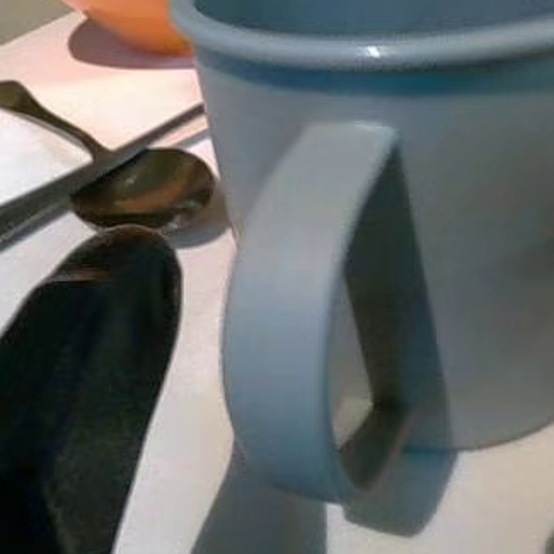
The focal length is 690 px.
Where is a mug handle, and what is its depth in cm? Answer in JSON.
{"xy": [287, 277], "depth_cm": 7.8}
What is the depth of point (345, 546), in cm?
11.5
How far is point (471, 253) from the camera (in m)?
0.10
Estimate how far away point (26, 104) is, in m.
0.30
